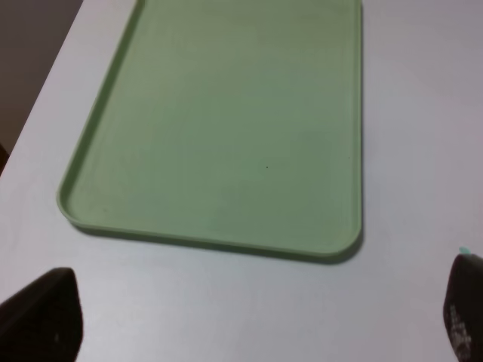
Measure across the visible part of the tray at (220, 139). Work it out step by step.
Physical size ≈ 27.5 cm
Edges: (84, 128), (360, 128)
Size in pixels = 360 − 84 = 276 px
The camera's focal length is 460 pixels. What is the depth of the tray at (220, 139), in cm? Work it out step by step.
Depth = focal length × physical size ÷ size in pixels = 460 × 27.5 ÷ 276 = 45.8 cm
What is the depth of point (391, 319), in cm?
35.7
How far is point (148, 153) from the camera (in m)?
0.45
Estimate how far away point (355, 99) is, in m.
0.48
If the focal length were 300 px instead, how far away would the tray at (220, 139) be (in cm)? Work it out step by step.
Depth = focal length × physical size ÷ size in pixels = 300 × 27.5 ÷ 276 = 29.9 cm
